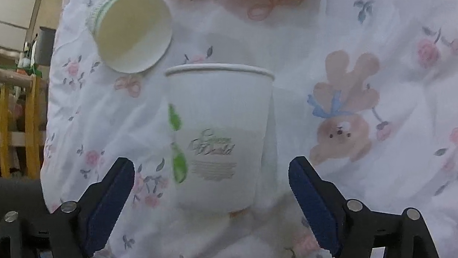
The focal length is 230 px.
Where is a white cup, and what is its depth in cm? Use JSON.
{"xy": [219, 104], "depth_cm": 11.6}
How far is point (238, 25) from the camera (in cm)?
18.1
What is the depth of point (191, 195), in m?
0.123
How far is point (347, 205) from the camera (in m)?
0.069
